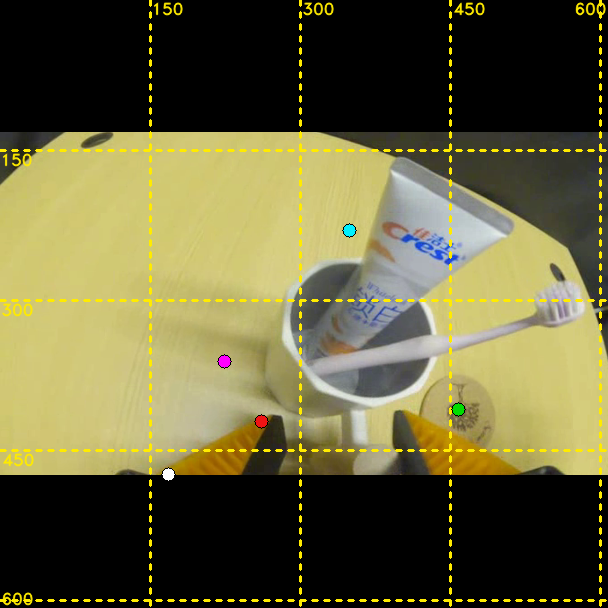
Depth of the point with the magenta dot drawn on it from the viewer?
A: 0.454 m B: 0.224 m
B
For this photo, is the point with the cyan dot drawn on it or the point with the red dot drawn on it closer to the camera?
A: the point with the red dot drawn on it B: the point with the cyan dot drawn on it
A
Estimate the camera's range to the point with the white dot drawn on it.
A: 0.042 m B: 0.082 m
B
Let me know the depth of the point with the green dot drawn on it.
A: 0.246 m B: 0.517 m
A
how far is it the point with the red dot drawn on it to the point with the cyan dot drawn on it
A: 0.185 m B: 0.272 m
B
